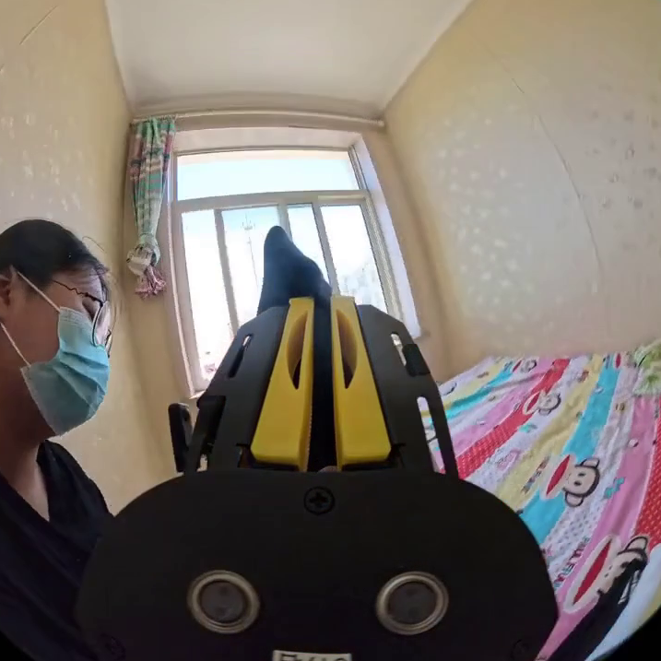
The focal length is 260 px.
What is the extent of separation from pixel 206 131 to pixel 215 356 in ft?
6.71

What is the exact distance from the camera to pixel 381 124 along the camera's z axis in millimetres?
2353

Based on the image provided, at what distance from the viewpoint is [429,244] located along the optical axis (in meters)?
2.38

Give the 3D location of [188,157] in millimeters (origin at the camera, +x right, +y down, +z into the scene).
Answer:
(-1381, -1651, 1887)

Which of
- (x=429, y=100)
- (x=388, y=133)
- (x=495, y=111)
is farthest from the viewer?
(x=388, y=133)

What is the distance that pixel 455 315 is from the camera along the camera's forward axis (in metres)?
2.29

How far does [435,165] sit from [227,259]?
6.920ft

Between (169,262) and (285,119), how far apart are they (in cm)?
179.9

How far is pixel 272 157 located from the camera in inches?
89.61

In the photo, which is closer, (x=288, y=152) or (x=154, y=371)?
(x=154, y=371)

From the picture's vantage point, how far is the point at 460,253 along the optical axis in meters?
2.07

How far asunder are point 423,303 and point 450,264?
1.508 ft

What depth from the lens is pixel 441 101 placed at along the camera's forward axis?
161.5 centimetres

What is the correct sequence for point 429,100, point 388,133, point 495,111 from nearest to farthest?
point 495,111 < point 429,100 < point 388,133

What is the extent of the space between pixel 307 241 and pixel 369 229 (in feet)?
2.32

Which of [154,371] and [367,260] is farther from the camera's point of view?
[367,260]

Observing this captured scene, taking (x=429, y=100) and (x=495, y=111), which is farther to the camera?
(x=429, y=100)

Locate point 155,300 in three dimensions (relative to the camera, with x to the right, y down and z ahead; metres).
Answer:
(-1.325, -0.201, 1.663)

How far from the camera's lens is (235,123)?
5.897 feet

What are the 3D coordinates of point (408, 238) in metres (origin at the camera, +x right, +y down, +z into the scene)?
(0.801, -0.911, 2.413)

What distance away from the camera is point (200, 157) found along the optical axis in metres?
1.95

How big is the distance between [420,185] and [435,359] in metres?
1.73

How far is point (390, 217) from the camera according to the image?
234.8 centimetres
